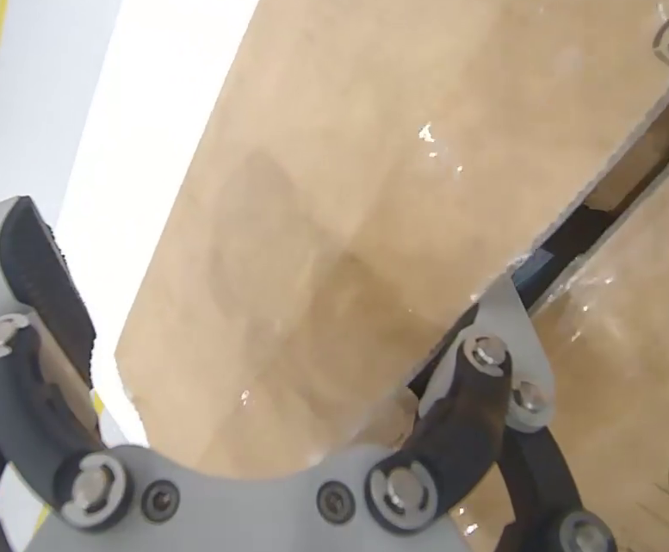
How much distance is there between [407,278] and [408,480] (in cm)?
6.3

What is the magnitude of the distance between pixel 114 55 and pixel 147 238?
0.209m

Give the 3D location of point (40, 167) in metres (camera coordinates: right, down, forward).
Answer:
(-1.252, -0.447, 1.511)

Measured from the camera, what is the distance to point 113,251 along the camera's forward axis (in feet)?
1.516

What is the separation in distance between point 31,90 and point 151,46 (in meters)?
1.617

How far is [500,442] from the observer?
81mm

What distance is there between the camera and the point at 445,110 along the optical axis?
0.362 ft

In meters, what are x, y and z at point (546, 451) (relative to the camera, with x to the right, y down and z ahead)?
(0.039, 0.032, 0.088)

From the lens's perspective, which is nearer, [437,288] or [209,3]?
[437,288]

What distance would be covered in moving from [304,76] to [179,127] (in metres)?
0.286

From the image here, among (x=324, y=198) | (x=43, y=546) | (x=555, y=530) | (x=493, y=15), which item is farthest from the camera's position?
(x=324, y=198)

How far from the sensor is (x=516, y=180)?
0.343 ft

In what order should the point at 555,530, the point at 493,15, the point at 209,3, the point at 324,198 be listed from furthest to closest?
the point at 209,3 > the point at 324,198 > the point at 493,15 > the point at 555,530

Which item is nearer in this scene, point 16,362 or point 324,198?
point 16,362

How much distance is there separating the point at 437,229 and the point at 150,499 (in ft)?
0.293

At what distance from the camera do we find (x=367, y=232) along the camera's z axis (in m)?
0.128

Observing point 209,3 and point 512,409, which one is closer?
point 512,409

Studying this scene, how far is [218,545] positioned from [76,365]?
0.054 m

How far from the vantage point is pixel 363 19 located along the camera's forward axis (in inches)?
4.65

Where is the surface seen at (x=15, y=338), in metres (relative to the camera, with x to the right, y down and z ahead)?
(-0.059, 0.013, 0.069)

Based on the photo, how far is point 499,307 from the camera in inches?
4.01

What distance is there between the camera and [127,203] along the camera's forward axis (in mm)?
431

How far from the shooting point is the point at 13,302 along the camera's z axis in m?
0.072
